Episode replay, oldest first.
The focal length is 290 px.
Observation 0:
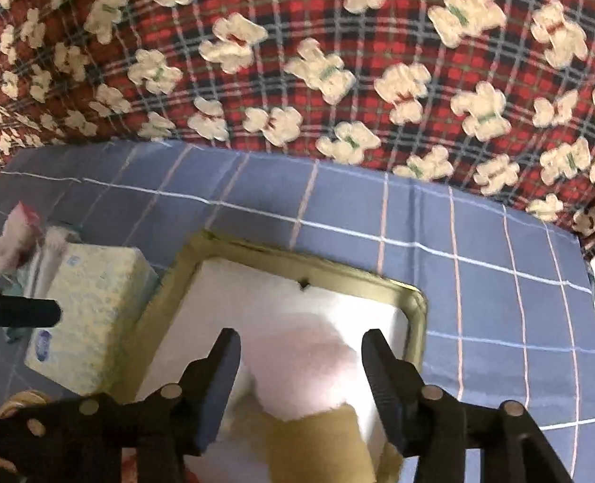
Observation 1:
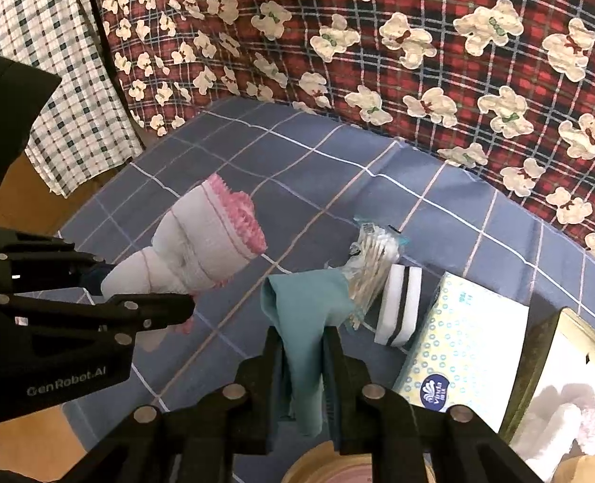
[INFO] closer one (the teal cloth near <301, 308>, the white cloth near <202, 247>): The teal cloth
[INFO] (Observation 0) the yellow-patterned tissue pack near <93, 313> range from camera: 17.8 cm
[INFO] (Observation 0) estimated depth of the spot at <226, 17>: 22.4 cm
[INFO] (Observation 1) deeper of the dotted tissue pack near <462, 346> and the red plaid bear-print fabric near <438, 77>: The red plaid bear-print fabric
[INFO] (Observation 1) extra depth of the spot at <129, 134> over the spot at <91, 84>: 19.9 cm
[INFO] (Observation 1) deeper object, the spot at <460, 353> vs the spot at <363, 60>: The spot at <363, 60>
